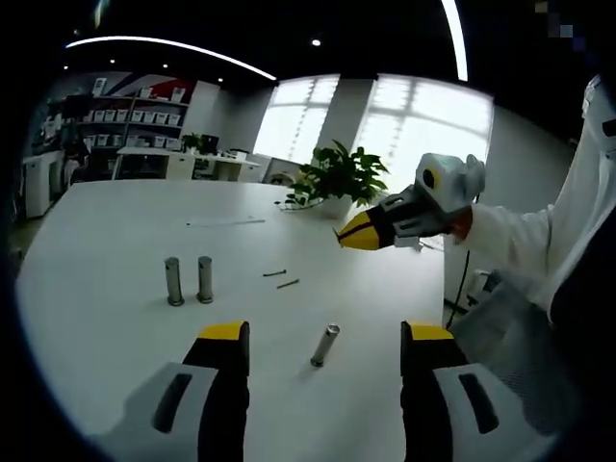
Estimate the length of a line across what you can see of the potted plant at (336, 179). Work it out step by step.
Actual size: about 40.7 cm
Edges: (300, 169), (379, 191)
Apparent size = sqrt((379 - 300)^2 + (191 - 169)^2) = 82 px
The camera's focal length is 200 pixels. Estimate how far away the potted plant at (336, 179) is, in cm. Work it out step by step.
Depth = focal length * actual size / apparent size = 200 * 40.7 / 82 = 99.3 cm
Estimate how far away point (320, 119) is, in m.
3.05
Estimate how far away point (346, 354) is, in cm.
24.0
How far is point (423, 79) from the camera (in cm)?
198.3
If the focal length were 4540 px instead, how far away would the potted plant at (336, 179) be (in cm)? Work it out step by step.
Depth = focal length * actual size / apparent size = 4540 * 40.7 / 82 = 2253.4 cm
